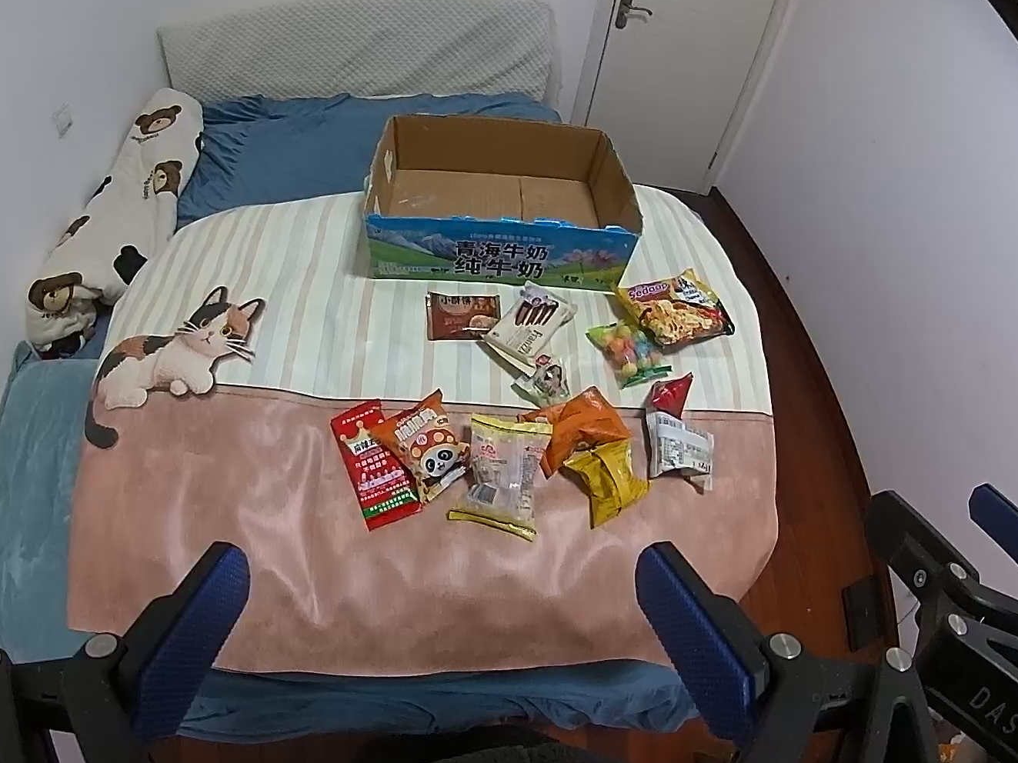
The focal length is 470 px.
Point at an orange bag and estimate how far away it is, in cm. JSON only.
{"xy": [584, 421], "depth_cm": 51.0}
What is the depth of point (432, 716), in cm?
63.4
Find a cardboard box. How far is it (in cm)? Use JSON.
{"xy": [468, 198], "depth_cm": 66.3}
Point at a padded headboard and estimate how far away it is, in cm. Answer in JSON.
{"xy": [388, 42], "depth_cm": 135.7}
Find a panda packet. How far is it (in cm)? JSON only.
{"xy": [422, 438], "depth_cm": 49.7}
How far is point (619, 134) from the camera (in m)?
1.815
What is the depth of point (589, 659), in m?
0.462
